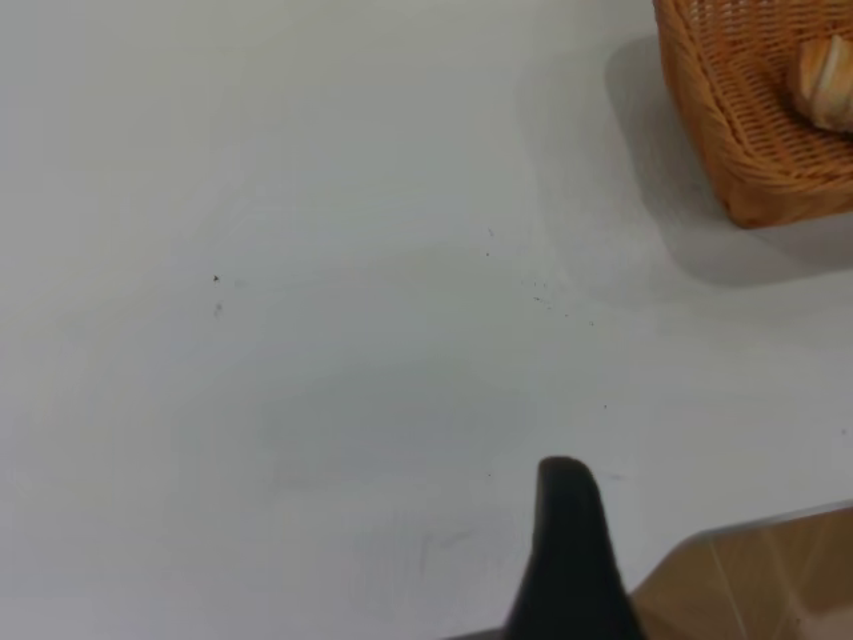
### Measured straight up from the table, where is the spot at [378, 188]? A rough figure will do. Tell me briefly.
The spot at [378, 188] is 0 inches above the table.

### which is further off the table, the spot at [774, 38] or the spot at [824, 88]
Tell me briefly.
The one that's higher is the spot at [824, 88].

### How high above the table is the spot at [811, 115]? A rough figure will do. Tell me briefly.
Measured up from the table, the spot at [811, 115] is at 1 inch.

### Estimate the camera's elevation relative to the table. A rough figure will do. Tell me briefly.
The camera is 17 inches above the table.

